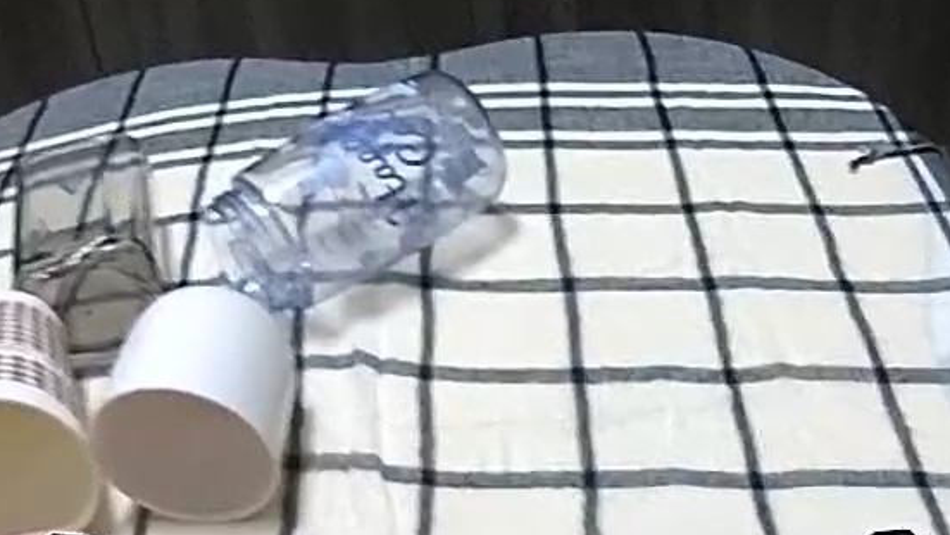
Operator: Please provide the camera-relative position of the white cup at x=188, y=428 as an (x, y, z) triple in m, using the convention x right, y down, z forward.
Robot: (-0.096, 0.054, 0.343)
